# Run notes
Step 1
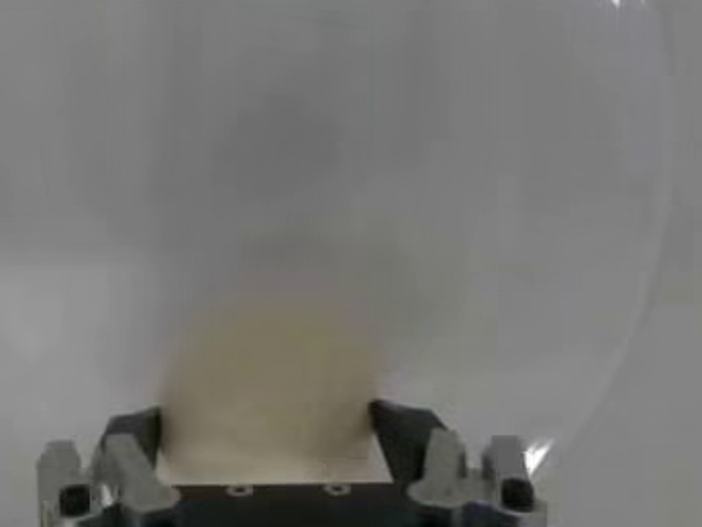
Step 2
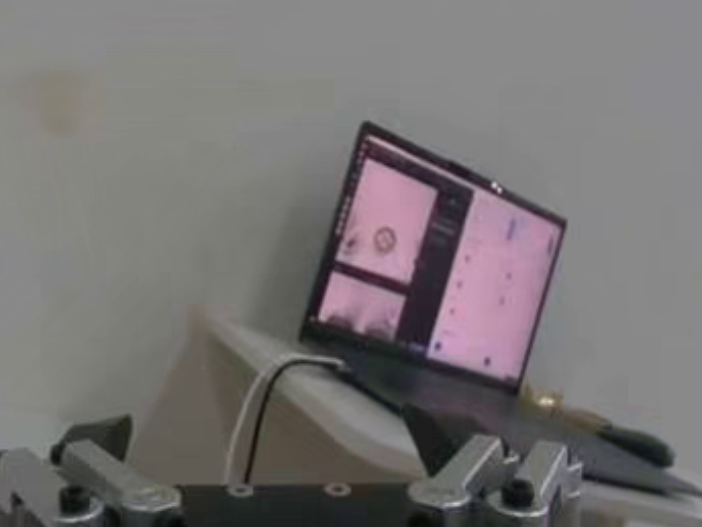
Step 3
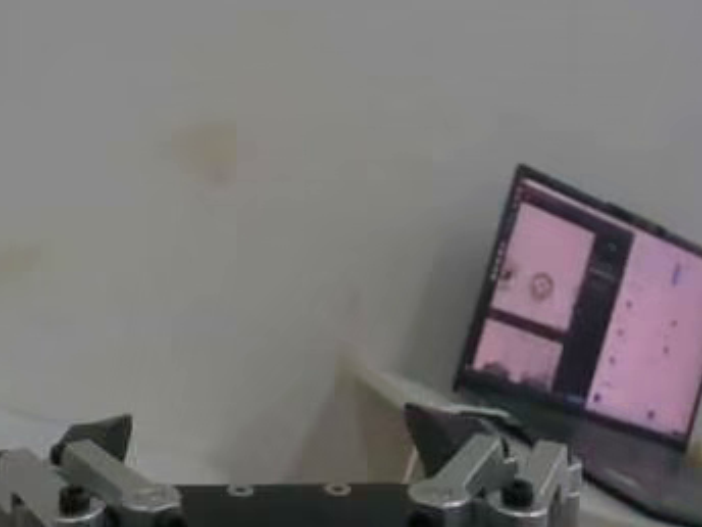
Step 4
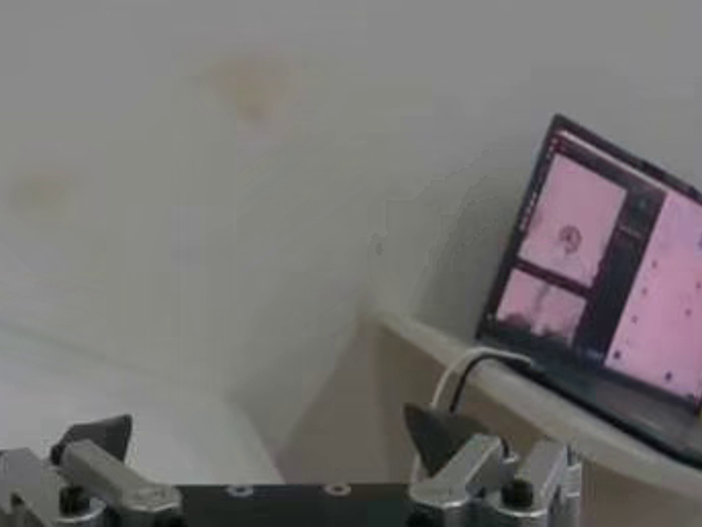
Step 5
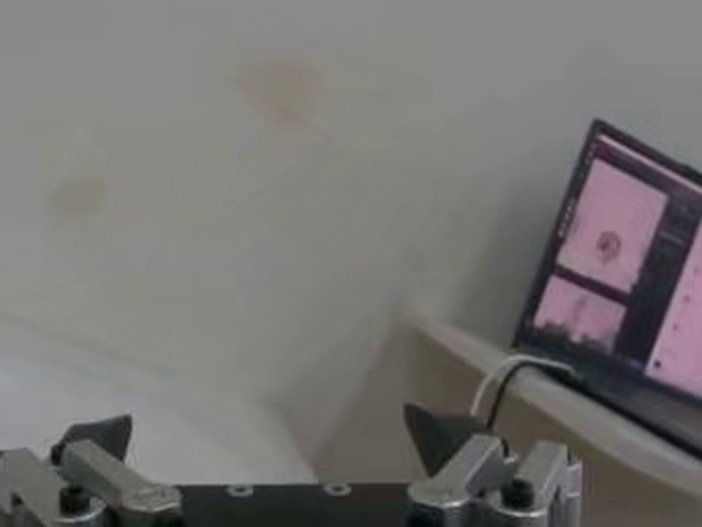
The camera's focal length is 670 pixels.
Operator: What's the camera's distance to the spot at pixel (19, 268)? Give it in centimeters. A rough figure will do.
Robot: About 64 cm.
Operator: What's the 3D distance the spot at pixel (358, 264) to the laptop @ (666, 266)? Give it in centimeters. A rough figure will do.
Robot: About 35 cm.
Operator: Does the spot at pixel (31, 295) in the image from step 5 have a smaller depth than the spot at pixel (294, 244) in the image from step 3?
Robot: Yes.
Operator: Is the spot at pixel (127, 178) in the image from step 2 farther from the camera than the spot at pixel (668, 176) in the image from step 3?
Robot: No.
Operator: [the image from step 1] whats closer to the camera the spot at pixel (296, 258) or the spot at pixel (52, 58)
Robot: The spot at pixel (52, 58).
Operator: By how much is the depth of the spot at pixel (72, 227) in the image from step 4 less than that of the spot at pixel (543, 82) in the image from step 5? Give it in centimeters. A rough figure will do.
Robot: 17 cm.
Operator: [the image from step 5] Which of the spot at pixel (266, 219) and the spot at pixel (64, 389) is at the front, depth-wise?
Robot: The spot at pixel (64, 389).
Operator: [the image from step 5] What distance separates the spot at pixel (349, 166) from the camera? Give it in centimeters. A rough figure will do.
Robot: About 75 cm.
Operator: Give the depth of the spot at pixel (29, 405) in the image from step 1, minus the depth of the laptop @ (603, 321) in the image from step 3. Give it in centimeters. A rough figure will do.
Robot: -64 cm.
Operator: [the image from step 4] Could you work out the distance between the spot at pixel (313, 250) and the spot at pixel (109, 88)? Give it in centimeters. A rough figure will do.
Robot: About 28 cm.
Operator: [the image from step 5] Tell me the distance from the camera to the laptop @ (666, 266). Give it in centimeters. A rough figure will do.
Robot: About 83 cm.
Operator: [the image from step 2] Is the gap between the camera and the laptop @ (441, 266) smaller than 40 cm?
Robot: No.
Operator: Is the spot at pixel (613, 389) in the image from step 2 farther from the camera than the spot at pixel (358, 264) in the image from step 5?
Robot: Yes.
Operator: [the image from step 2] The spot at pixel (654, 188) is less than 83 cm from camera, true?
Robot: No.
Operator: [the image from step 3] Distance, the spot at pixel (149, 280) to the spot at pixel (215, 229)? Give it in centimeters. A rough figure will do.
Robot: About 9 cm.
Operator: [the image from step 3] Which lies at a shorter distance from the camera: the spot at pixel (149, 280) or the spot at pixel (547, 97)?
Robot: The spot at pixel (149, 280).
